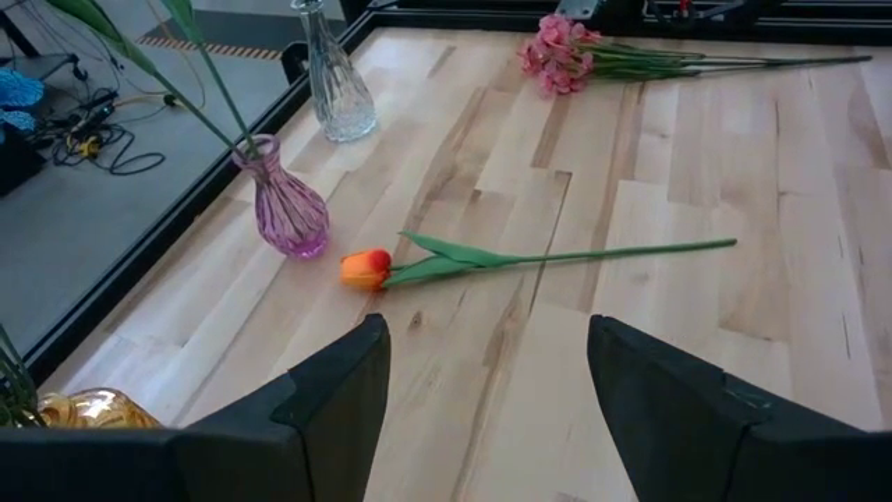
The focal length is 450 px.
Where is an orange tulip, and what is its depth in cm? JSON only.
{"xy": [364, 265], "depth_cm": 36.9}
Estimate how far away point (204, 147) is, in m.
2.11
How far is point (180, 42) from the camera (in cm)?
291.7
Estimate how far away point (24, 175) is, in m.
2.12
